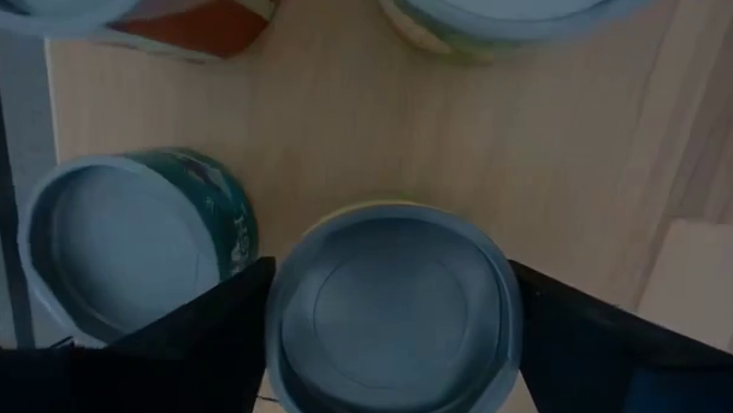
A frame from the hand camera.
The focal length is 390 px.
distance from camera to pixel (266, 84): 5 inches
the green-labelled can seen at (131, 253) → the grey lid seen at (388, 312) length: 3 inches
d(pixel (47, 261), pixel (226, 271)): 2 inches
